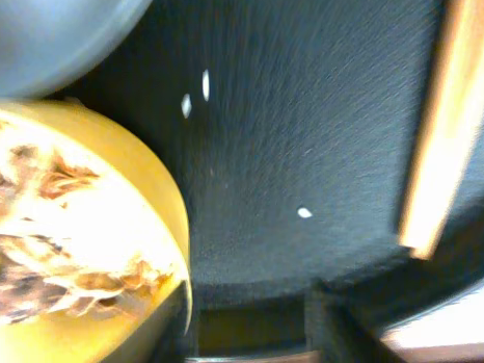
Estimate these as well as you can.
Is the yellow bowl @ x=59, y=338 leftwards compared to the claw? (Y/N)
Y

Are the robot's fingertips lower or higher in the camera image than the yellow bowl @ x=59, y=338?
In the camera image, the robot's fingertips appear higher than the yellow bowl @ x=59, y=338.

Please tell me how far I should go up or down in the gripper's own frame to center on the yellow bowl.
Around 0.050 m down, I think.

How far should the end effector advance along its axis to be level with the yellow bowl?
The yellow bowl: 0.025 m.

